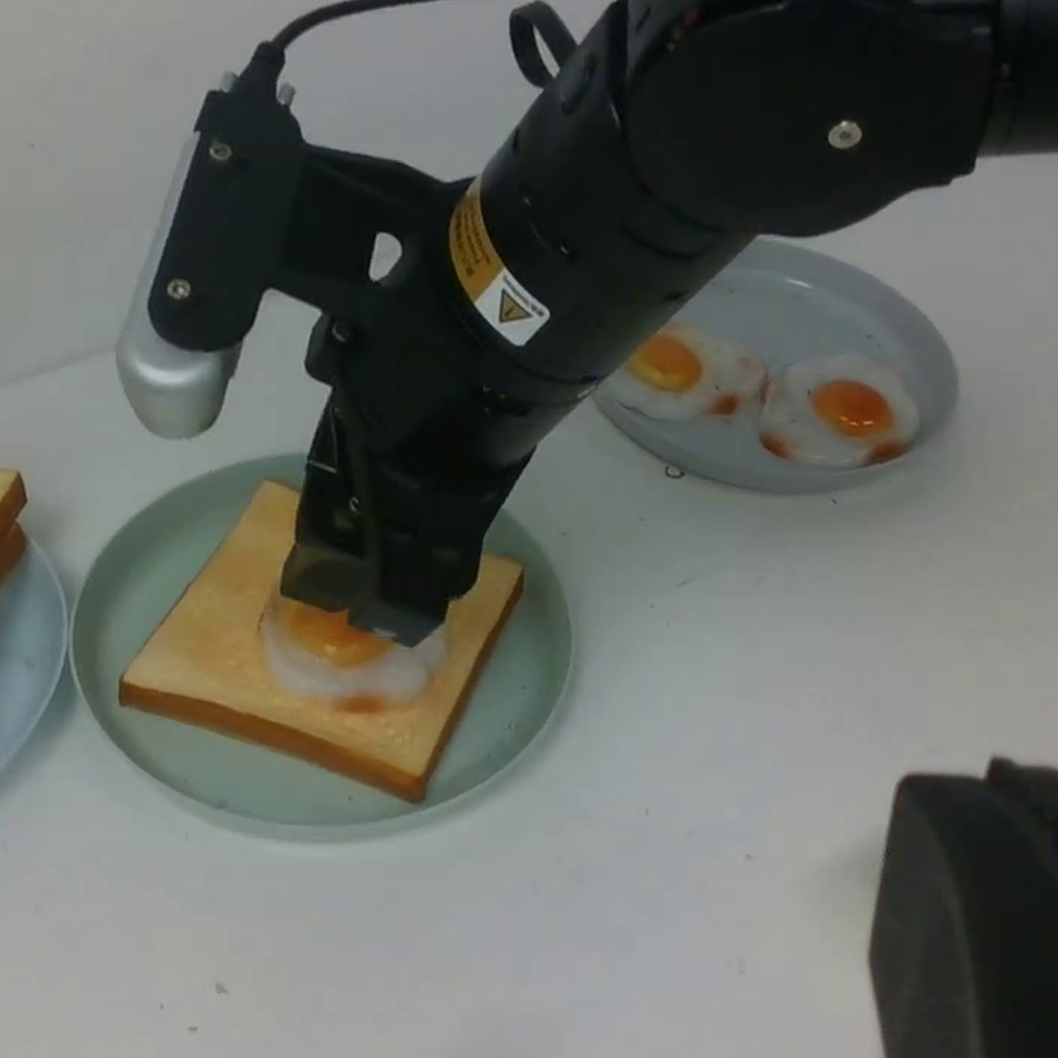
Is the fried egg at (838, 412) too wide to grasp if the fingers open to 4.8 inches? True or false?
false

Give the horizontal direction the fried egg has to move in to be centred in the image.
left

